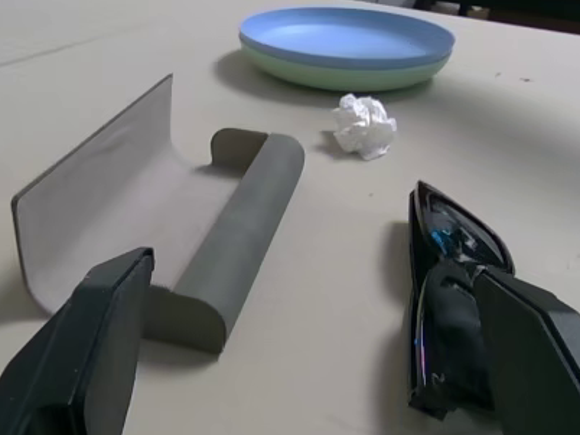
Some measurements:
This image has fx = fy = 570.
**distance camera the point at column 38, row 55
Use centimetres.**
54.2 cm

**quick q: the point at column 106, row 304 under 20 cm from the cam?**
Yes

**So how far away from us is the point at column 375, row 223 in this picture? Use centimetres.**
31.7 cm

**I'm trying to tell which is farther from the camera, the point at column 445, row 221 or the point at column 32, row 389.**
The point at column 445, row 221

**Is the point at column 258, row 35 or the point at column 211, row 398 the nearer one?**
The point at column 211, row 398

